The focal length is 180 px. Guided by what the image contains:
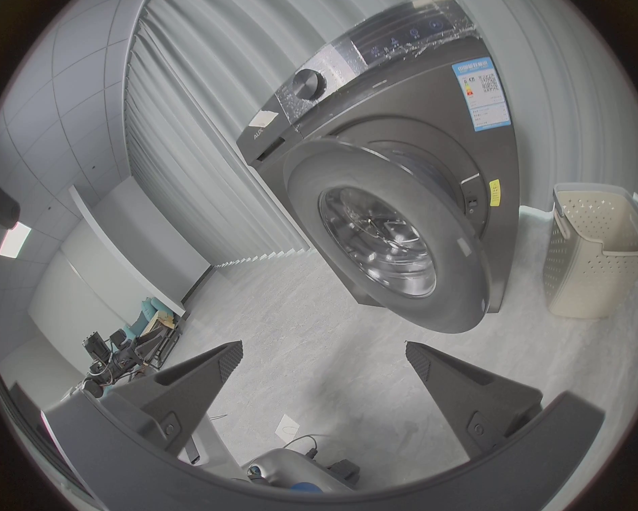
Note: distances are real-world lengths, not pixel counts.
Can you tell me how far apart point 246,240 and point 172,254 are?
98.88 inches

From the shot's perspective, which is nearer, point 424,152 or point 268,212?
point 424,152

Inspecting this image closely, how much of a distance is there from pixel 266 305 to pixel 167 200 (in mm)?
2648

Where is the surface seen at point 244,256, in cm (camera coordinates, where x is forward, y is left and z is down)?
(240.2, 106.3, 1.7)

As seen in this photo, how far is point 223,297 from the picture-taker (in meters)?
2.03

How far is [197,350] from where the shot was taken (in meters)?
1.43

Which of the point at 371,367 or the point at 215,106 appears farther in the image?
the point at 215,106

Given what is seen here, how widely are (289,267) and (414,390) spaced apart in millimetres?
1296

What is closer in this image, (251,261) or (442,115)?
(442,115)

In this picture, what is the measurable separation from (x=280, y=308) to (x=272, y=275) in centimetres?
50.1

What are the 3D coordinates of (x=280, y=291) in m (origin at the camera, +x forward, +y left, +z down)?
(1.355, 0.302, 0.286)

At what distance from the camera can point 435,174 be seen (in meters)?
0.28

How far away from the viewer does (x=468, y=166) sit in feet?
0.76

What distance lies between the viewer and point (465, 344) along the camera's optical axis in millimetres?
444

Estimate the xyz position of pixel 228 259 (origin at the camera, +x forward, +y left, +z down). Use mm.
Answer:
(2793, 1534, 60)

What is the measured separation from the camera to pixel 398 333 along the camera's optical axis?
2.063 ft

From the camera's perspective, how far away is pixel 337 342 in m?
0.76

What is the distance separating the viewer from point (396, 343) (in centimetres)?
60.4

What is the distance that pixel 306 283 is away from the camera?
1.24 meters

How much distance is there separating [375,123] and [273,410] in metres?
1.07

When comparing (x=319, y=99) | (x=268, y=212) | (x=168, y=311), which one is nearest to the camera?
(x=319, y=99)

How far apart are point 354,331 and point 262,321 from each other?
0.73 metres

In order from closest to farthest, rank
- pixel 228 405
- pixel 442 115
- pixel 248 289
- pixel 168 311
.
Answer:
pixel 442 115, pixel 228 405, pixel 248 289, pixel 168 311
